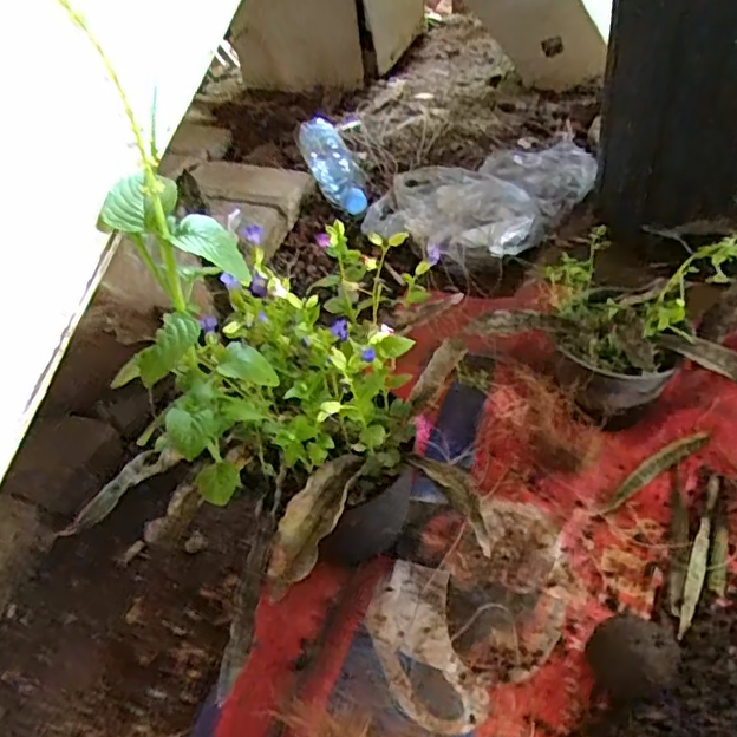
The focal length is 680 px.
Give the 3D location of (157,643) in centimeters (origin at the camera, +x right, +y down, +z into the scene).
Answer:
(-19.0, 24.8, 61.3)

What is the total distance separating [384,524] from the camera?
648 millimetres

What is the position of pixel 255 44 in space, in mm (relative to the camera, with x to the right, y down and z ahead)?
(-225, -646, 1354)

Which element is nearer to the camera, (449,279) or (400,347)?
(400,347)

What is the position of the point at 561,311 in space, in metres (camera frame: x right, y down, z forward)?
(0.201, -0.059, 0.705)

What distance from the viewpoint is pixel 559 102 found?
127.5 cm

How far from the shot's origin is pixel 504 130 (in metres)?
1.222

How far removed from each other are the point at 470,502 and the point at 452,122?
927mm

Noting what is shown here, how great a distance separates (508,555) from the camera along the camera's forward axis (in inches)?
24.22

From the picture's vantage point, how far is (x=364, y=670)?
1.810ft

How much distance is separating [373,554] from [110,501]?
24.2cm

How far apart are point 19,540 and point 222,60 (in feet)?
3.997

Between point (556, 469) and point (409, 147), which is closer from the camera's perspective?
point (556, 469)

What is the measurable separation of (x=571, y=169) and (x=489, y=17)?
15.69 inches

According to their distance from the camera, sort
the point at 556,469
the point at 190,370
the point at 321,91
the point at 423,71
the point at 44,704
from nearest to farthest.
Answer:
the point at 190,370 → the point at 44,704 → the point at 556,469 → the point at 321,91 → the point at 423,71

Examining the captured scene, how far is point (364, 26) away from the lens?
1249 mm

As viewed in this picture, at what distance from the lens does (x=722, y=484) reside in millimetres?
655

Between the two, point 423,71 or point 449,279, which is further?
point 423,71

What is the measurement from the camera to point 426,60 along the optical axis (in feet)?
4.834

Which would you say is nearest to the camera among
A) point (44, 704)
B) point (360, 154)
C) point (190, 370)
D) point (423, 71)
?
point (190, 370)

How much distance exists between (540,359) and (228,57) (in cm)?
118.5

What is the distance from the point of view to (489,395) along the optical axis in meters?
0.717

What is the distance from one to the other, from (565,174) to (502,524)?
609 mm
